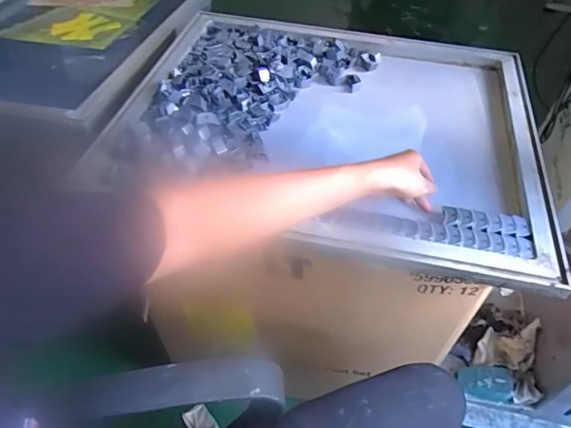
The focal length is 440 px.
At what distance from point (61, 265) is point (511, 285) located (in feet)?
2.891

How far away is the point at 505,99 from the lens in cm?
79.6

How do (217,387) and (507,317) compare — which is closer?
(217,387)

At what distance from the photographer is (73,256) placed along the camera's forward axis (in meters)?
0.972

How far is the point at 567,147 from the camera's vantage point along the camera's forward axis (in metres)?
1.302

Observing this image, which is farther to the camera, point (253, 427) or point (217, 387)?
point (253, 427)

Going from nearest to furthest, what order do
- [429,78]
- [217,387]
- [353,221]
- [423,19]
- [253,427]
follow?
[217,387], [253,427], [353,221], [429,78], [423,19]

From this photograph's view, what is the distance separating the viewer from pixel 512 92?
80.4 centimetres

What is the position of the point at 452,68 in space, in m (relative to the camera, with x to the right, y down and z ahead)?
(0.348, -0.302, 0.910)

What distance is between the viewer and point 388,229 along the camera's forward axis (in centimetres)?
59.6

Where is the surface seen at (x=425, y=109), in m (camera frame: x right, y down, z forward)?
(0.266, -0.199, 0.832)

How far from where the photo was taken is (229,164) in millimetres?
709

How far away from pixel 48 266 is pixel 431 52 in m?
0.939

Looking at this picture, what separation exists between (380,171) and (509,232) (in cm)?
21.9

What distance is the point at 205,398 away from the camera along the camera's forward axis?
1.554 ft

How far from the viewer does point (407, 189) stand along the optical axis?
546 mm

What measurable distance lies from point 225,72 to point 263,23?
225 millimetres

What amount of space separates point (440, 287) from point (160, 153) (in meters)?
0.484

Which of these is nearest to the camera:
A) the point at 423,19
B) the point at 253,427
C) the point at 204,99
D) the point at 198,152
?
the point at 253,427

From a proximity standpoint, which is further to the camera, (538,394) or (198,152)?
(538,394)

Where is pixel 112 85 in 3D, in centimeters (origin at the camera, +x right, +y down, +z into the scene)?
(-32.2, -24.0, 84.1)

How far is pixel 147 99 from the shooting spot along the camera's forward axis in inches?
30.76

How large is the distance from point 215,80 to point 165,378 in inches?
20.38
